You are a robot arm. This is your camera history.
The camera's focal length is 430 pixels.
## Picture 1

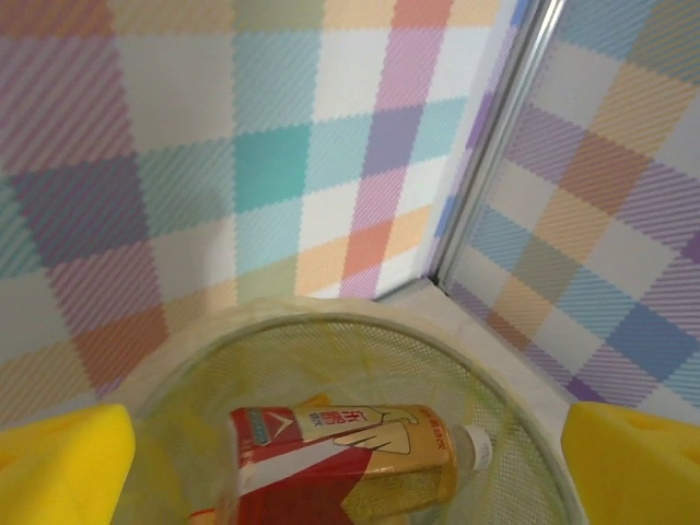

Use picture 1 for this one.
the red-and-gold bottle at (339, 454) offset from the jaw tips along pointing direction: 0.100 m
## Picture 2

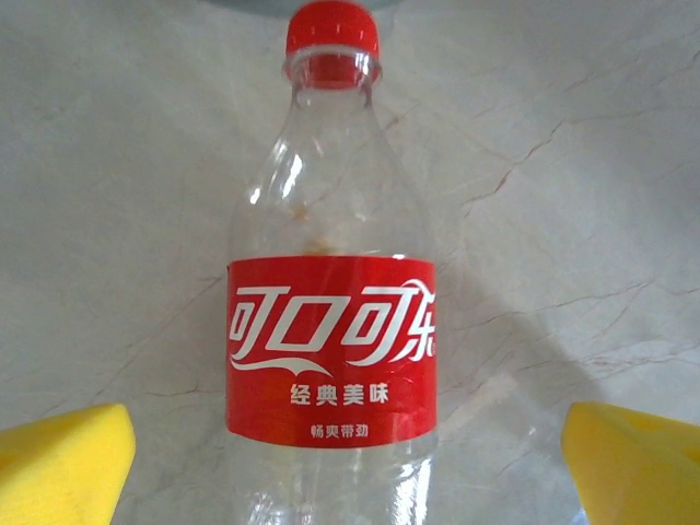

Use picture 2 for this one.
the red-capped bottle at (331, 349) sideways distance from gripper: Left by 0.004 m
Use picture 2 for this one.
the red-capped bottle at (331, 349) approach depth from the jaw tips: 0.013 m
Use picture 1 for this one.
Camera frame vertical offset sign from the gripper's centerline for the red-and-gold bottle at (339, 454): Down
